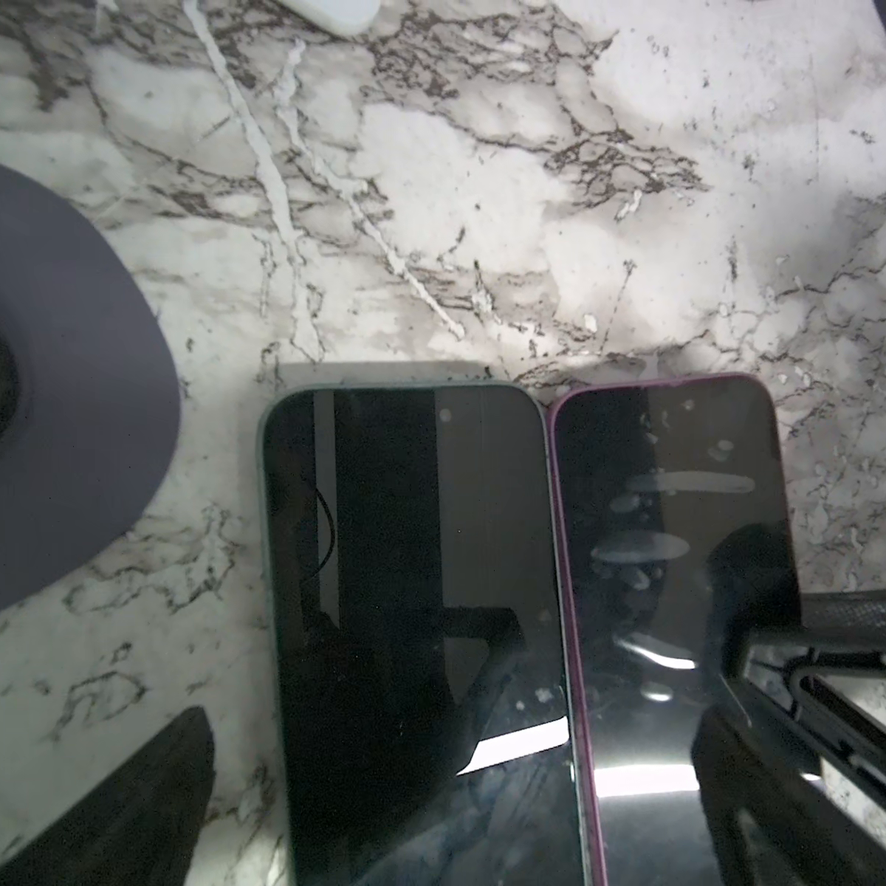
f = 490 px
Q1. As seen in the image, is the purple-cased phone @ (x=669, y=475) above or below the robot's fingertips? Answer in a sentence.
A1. The purple-cased phone @ (x=669, y=475) appears above the robot's fingertips in the image.

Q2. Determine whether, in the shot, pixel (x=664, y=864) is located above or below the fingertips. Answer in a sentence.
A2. In the shot, pixel (x=664, y=864) is below the fingertips.

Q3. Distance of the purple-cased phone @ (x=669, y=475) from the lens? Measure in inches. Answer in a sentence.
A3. From the lens, the purple-cased phone @ (x=669, y=475) is about 5.7 inches away.

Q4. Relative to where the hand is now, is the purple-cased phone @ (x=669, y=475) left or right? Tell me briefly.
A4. The purple-cased phone @ (x=669, y=475) is positioned to the gripper's right.

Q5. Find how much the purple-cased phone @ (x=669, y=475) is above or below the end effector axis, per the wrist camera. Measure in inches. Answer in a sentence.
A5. In the gripper's own frame, the purple-cased phone @ (x=669, y=475)'s up/down displacement from the approach line is 0.7 inches up.

